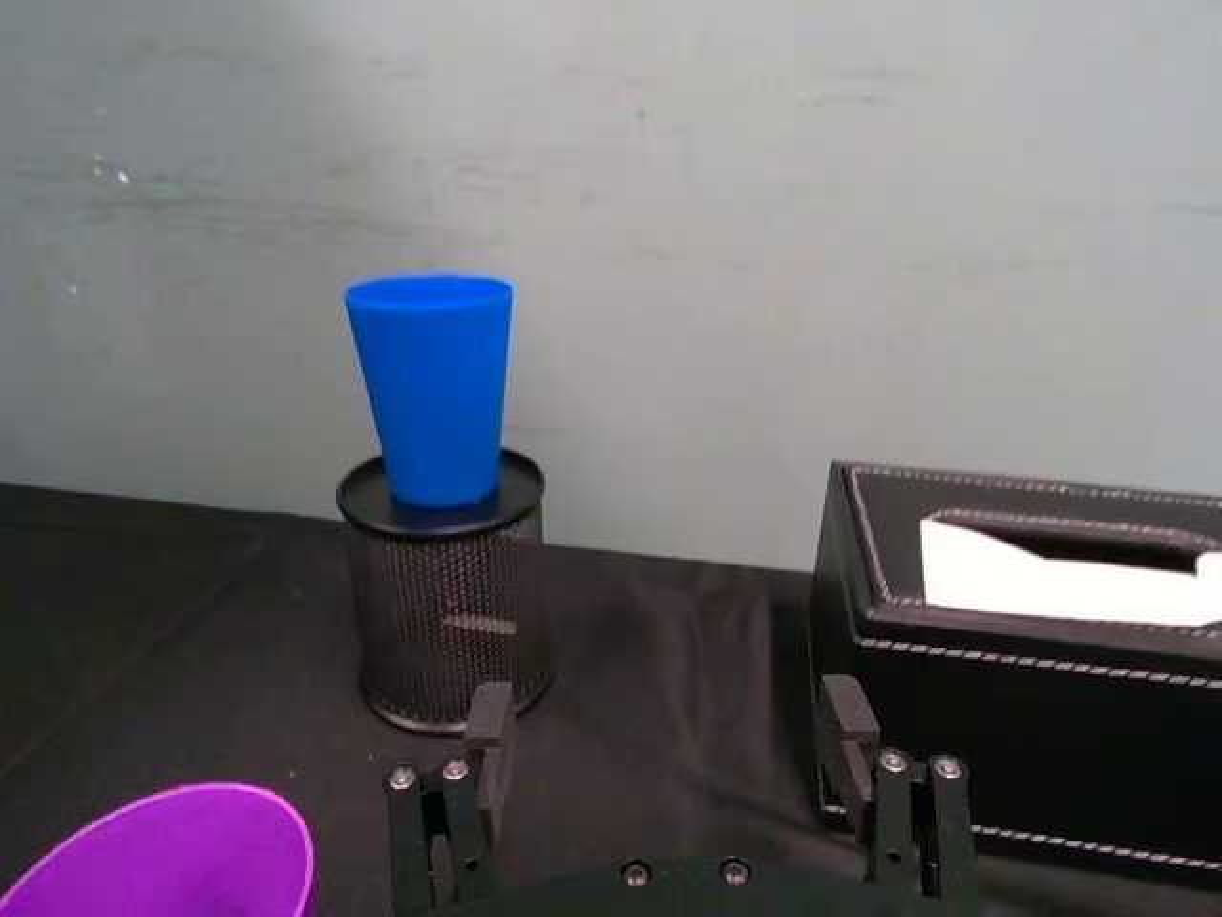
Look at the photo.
the blue cup @ (430, 333) span across: 5.1 cm
far object the purple cup @ (205, 849) vs the black tissue box: the black tissue box
longest extent of the blue cup @ (430, 333): 9.5 cm
measured depth of the blue cup @ (430, 333): 26.2 cm
